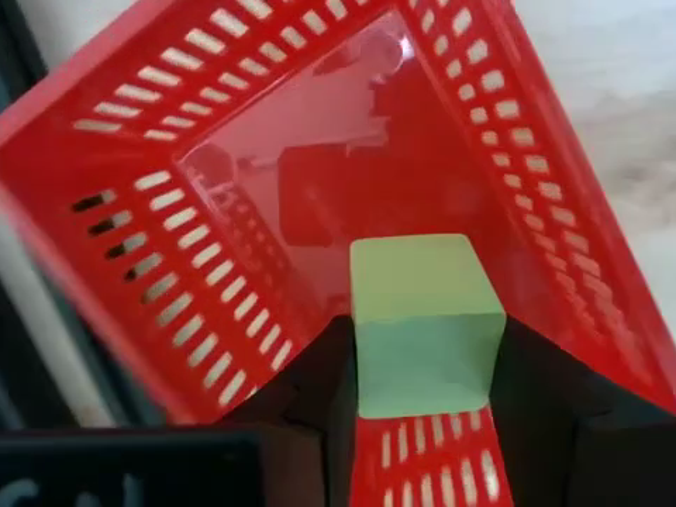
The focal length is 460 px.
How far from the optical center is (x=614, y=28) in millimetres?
125

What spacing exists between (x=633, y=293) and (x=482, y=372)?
39mm

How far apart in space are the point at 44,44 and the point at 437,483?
18.8 cm

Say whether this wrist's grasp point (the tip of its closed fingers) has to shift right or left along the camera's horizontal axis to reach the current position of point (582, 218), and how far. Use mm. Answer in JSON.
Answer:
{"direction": "right", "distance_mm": 36}

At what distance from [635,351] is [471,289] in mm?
51

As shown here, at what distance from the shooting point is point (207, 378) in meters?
0.129

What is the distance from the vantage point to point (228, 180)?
15.5 cm

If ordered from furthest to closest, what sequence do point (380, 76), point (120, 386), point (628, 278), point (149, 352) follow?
1. point (120, 386)
2. point (380, 76)
3. point (149, 352)
4. point (628, 278)

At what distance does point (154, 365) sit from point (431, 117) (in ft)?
0.344

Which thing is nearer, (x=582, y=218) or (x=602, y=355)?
(x=582, y=218)

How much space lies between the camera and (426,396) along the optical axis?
94 millimetres

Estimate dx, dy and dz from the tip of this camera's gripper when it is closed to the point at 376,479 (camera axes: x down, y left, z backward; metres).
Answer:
(0.058, 0.005, -0.047)

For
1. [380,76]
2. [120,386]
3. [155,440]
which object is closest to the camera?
[155,440]

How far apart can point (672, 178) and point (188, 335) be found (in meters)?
0.153

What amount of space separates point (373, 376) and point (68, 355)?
0.493 ft

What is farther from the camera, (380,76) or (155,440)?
(380,76)

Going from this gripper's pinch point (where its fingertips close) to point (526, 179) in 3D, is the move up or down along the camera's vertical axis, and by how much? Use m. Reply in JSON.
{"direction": "up", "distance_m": 0.040}

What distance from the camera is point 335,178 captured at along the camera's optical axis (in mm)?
150

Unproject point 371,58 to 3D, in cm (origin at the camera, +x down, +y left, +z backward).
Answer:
(-5.9, -1.0, -13.7)

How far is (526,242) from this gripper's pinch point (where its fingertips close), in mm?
62

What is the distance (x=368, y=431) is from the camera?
0.169 m

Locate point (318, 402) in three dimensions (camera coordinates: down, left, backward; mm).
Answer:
(22, 3, -67)

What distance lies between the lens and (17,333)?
18.3cm

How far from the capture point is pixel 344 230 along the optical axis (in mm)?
155

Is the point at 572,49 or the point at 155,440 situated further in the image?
the point at 572,49

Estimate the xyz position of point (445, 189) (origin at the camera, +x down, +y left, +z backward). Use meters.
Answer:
(-0.021, -0.035, -0.145)

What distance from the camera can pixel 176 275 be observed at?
138 millimetres
